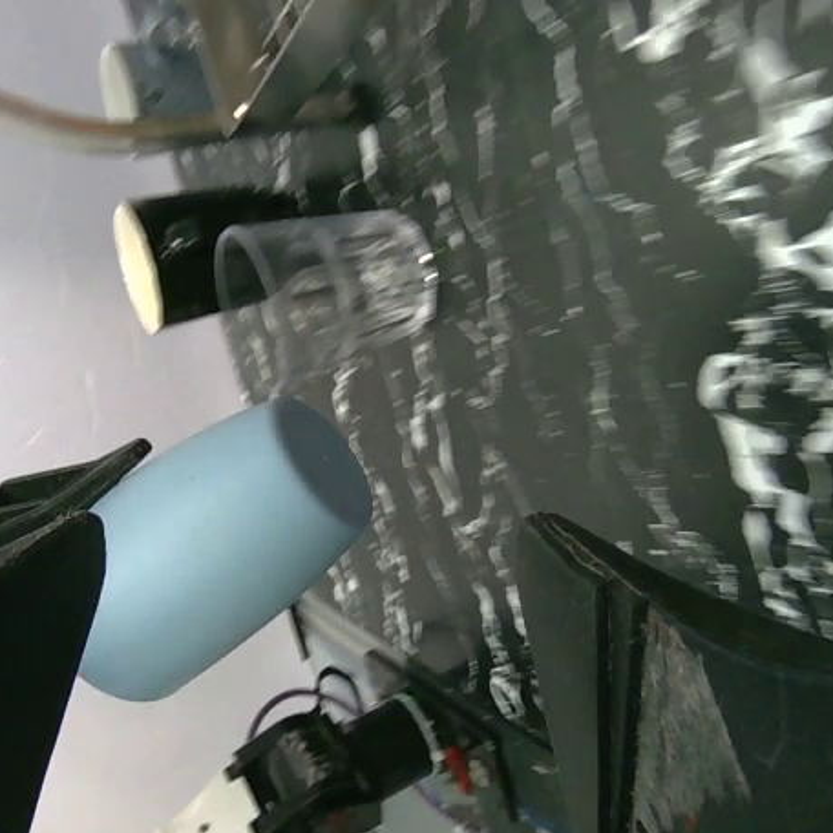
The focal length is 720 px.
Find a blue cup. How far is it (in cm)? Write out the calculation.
Location: (232, 521)
Edge pixels: (145, 465), (264, 625)
Apparent size = √((264 - 145)² + (625 - 465)²) = 199 px
Actual size ≈ 6.6 cm
Distance = focal length · actual size / apparent size = 720 · 6.6 / 199 = 23.9 cm
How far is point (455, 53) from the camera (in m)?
0.297
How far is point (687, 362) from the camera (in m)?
0.243
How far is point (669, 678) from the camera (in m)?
0.084
